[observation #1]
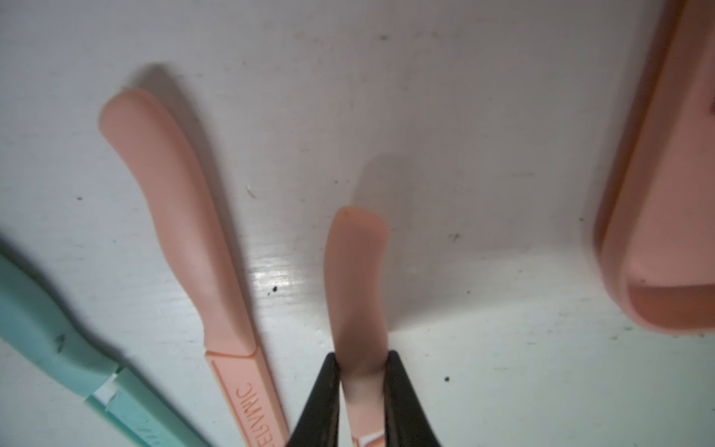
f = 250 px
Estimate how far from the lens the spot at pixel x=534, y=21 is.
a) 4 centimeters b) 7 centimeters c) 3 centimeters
b) 7 centimeters
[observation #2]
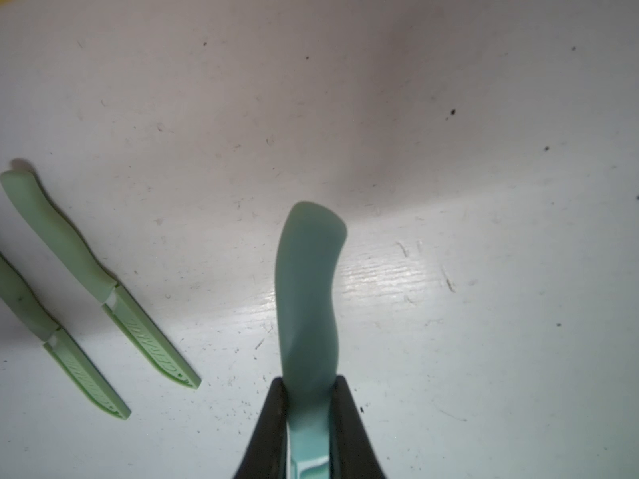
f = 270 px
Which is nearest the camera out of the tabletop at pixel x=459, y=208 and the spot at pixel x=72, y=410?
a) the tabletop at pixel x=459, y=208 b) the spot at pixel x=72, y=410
a) the tabletop at pixel x=459, y=208
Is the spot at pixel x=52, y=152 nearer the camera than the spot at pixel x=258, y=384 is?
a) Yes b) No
a) Yes
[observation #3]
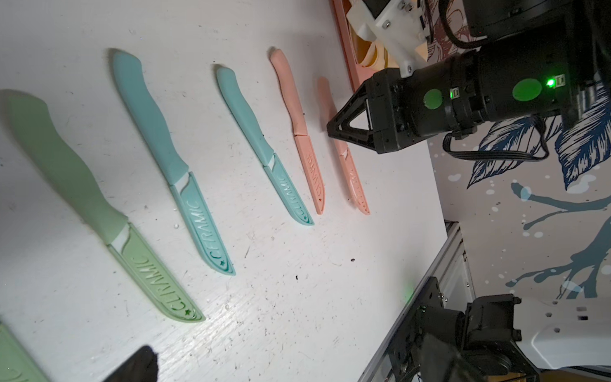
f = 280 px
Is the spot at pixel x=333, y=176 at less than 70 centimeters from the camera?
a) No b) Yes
b) Yes
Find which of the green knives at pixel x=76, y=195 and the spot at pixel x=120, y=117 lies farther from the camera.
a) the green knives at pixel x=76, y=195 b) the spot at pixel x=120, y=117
b) the spot at pixel x=120, y=117
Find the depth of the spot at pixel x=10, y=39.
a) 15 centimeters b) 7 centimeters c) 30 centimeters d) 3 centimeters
a) 15 centimeters
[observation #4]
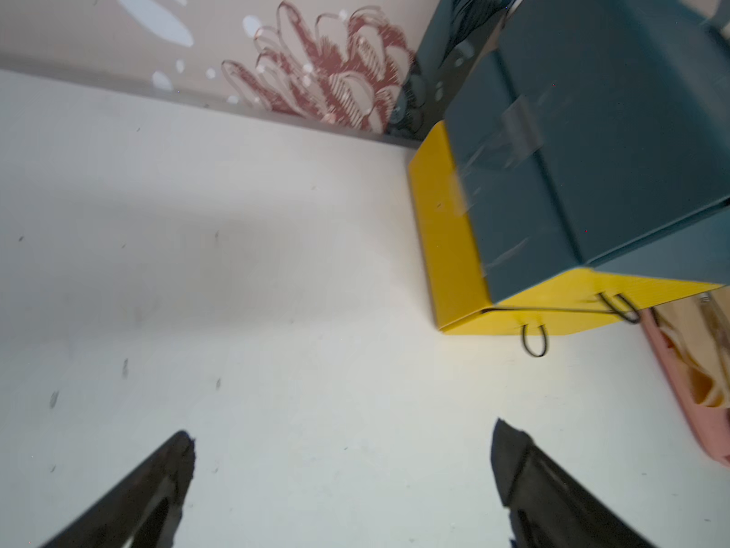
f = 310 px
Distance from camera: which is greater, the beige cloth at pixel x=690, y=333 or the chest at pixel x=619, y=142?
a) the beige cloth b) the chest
a) the beige cloth
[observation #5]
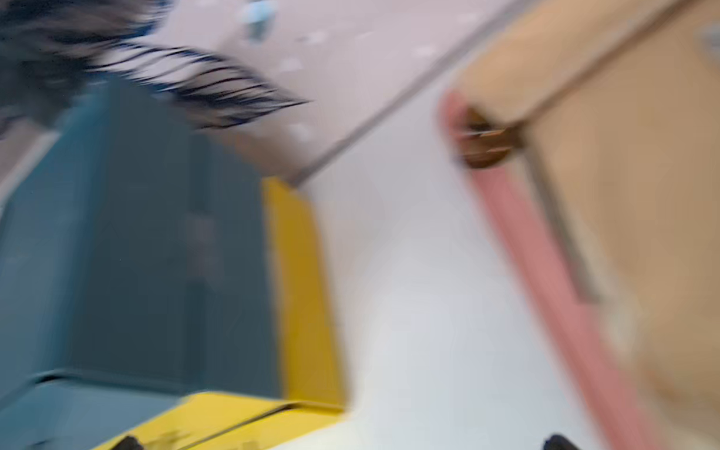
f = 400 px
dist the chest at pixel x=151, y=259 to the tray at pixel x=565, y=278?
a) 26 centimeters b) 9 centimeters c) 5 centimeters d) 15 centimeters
a) 26 centimeters
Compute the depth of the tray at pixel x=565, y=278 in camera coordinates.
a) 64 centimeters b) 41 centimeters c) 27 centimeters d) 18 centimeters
c) 27 centimeters
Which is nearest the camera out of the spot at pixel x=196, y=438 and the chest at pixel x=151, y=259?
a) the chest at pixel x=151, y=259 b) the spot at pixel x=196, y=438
a) the chest at pixel x=151, y=259
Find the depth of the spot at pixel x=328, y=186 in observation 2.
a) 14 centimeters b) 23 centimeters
a) 14 centimeters
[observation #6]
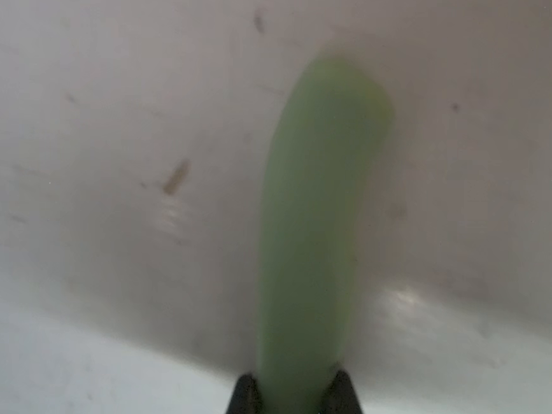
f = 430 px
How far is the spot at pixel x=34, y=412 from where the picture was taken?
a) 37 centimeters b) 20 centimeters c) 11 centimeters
c) 11 centimeters
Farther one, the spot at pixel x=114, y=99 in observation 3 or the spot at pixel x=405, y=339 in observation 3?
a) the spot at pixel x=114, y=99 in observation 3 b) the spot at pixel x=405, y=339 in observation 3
b) the spot at pixel x=405, y=339 in observation 3
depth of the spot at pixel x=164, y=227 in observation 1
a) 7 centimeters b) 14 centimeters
a) 7 centimeters
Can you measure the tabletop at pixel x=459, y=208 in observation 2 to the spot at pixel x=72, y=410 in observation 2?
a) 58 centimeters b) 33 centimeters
b) 33 centimeters
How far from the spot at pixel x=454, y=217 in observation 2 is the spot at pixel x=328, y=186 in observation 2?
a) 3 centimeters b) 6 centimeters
b) 6 centimeters
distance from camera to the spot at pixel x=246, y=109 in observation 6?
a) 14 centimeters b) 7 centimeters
b) 7 centimeters
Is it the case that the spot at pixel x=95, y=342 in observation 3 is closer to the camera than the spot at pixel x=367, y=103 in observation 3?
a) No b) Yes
b) Yes
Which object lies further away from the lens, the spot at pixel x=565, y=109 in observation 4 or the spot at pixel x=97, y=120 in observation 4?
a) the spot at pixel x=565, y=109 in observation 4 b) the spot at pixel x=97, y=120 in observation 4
b) the spot at pixel x=97, y=120 in observation 4
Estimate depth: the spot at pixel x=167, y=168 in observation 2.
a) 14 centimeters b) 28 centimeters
a) 14 centimeters
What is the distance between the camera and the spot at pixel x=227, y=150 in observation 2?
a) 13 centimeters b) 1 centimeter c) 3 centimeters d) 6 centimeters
a) 13 centimeters
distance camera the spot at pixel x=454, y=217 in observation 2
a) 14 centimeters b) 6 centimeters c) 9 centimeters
a) 14 centimeters
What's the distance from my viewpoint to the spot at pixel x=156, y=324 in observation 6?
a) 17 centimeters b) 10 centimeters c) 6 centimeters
b) 10 centimeters
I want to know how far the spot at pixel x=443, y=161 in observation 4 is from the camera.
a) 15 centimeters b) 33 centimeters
b) 33 centimeters
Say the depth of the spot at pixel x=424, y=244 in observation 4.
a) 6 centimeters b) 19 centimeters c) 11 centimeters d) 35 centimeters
d) 35 centimeters
